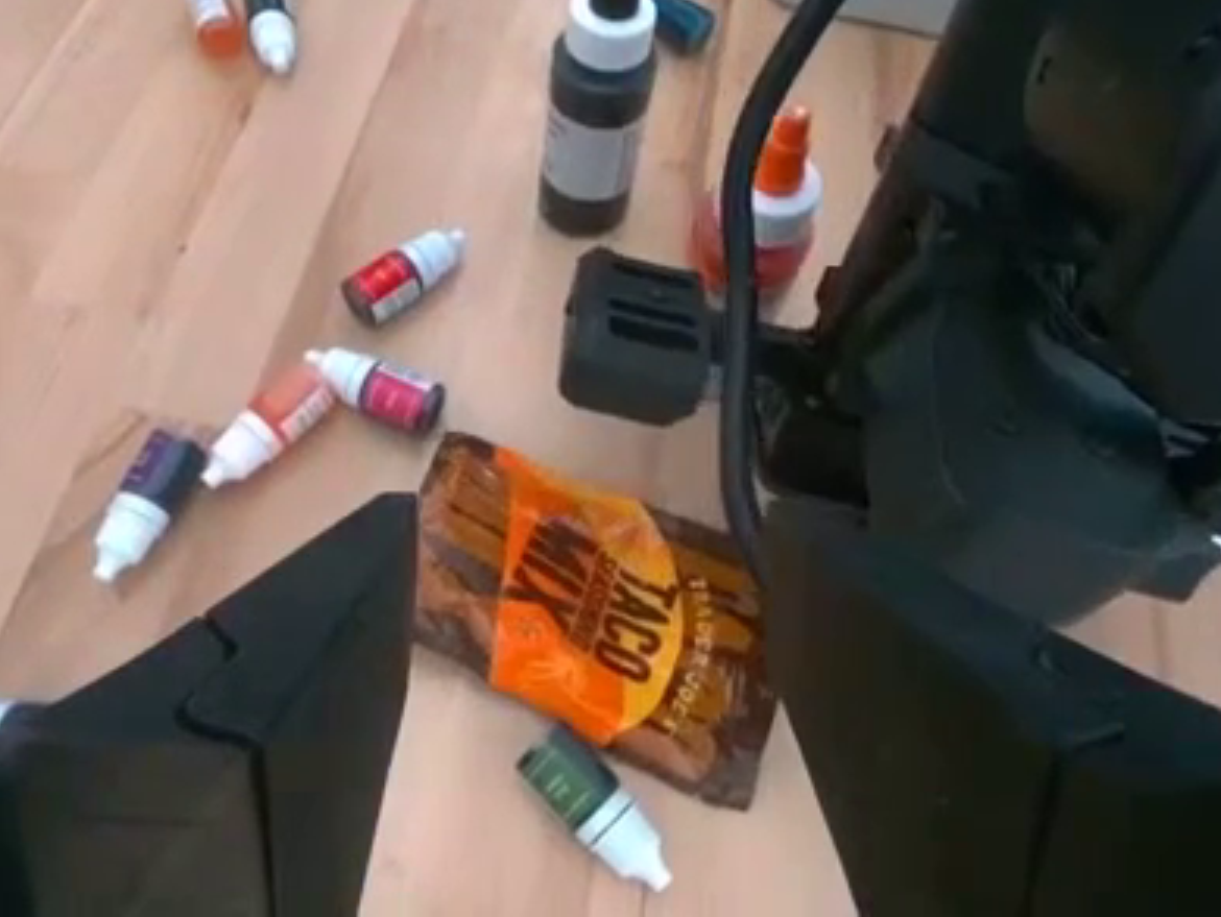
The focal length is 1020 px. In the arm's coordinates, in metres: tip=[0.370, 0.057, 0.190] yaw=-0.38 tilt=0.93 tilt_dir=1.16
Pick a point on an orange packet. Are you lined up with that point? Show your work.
Orange packet: pixel (590, 599)
Where the gripper would land if it went straight down: (526, 825)
Offset right in the image ≈ 0.018 m
Offset up in the image ≈ 0.060 m
Image right, in the arm's axes = (cos(yaw), sin(yaw)) = (cos(-0.38), sin(-0.38)) = (0.929, -0.371)
Image up, in the arm's axes = (-sin(yaw), cos(yaw)) = (0.371, 0.929)
Move = offset right * image right + offset up * image up = 0.018 * (0.929, -0.371) + 0.060 * (0.371, 0.929) = (0.039, 0.049) m
Goal = tip + move = (0.370, 0.057) + (0.039, 0.049) = (0.409, 0.106) m
Distance to move = sqrt(0.039^2 + 0.049^2) = 0.063 m
Lined up (within 0.02 m)? 0.063 >= 0.02, so no
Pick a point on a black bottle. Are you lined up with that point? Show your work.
Black bottle: pixel (602, 54)
Where the gripper would land if it went straight down: (526, 825)
Offset right in the image ≈ 0.021 m
Offset up in the image ≈ 0.206 m
Image right, in the arm's axes = (cos(yaw), sin(yaw)) = (cos(-0.38), sin(-0.38)) = (0.929, -0.371)
Image up, in the arm's axes = (-sin(yaw), cos(yaw)) = (0.371, 0.929)
Move = offset right * image right + offset up * image up = 0.021 * (0.929, -0.371) + 0.206 * (0.371, 0.929) = (0.096, 0.184) m
Goal = tip + move = (0.370, 0.057) + (0.096, 0.184) = (0.466, 0.241) m
Distance to move = sqrt(0.096^2 + 0.184^2) = 0.208 m
Lined up (within 0.02 m)? 0.208 >= 0.02, so no
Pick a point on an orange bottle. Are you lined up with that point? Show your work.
Orange bottle: pixel (784, 179)
Where the gripper would land if it went straight down: (526, 825)
Offset right in the image ≈ 0.065 m
Offset up in the image ≈ 0.144 m
Image right, in the arm's axes = (cos(yaw), sin(yaw)) = (cos(-0.38), sin(-0.38)) = (0.929, -0.371)
Image up, in the arm's axes = (-sin(yaw), cos(yaw)) = (0.371, 0.929)
Move = offset right * image right + offset up * image up = 0.065 * (0.929, -0.371) + 0.144 * (0.371, 0.929) = (0.114, 0.110) m
Goal = tip + move = (0.370, 0.057) + (0.114, 0.110) = (0.484, 0.167) m
Distance to move = sqrt(0.114^2 + 0.110^2) = 0.158 m
Lined up (within 0.02 m)? 0.158 >= 0.02, so no
